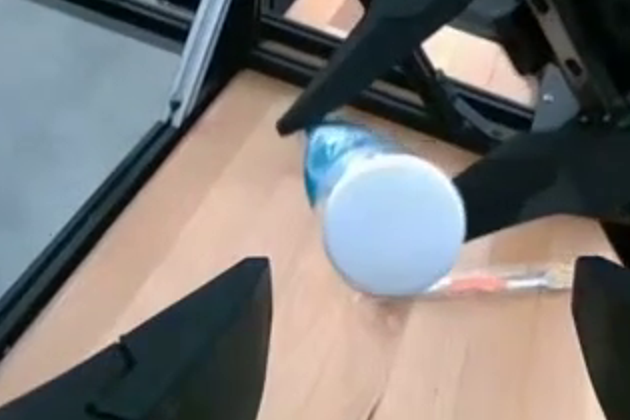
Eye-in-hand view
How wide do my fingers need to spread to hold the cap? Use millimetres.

22mm

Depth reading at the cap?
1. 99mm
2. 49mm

1.

